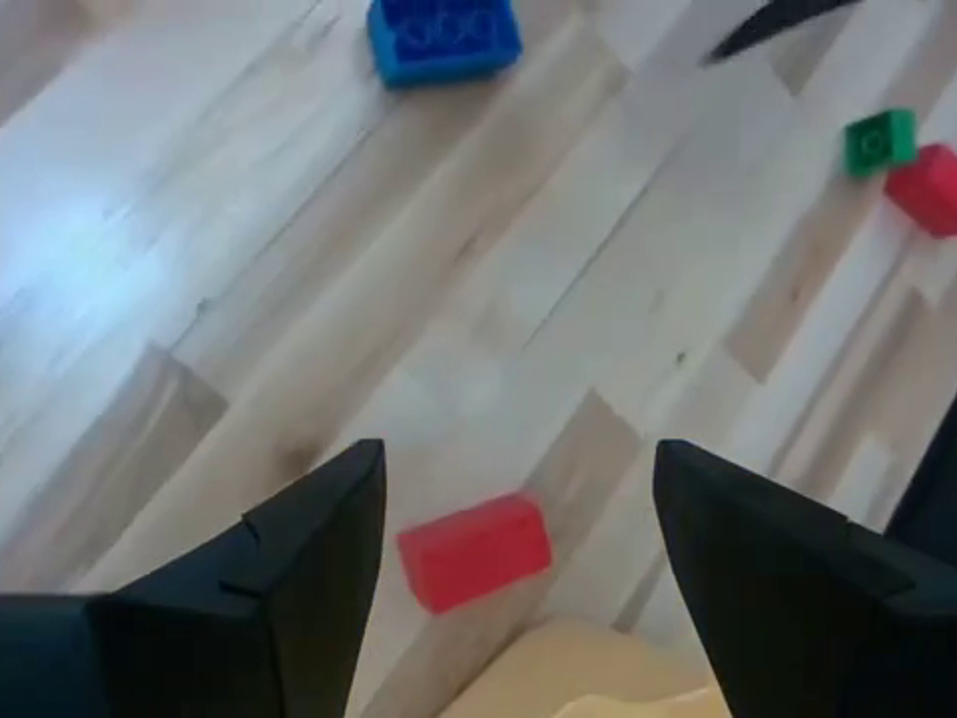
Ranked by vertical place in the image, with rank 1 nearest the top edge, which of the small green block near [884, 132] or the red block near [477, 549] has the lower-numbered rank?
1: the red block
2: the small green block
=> 2
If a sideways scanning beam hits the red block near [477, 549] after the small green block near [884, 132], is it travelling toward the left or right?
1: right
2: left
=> 2
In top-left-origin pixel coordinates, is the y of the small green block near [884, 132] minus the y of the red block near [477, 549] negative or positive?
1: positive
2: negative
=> 2
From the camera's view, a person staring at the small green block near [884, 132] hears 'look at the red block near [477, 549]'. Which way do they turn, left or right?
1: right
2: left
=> 2
